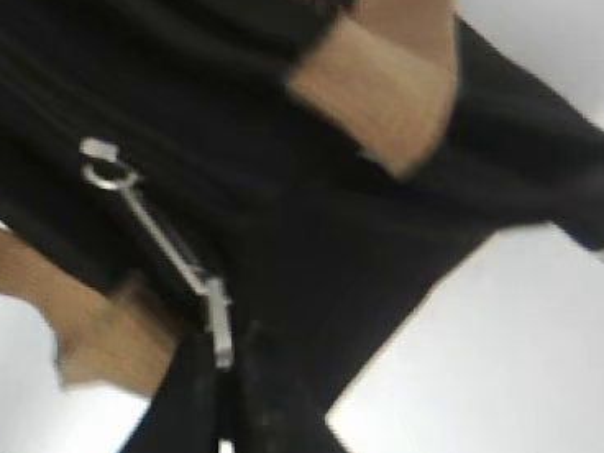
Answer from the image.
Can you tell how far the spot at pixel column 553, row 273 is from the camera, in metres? 0.313 metres
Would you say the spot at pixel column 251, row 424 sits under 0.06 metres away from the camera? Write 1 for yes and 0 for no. 0
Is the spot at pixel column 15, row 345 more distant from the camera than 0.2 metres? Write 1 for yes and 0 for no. 1
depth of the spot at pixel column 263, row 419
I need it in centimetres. 9.2 centimetres
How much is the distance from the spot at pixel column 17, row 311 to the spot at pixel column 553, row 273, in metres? 0.225 metres
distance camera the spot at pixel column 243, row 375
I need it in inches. 4.1 inches
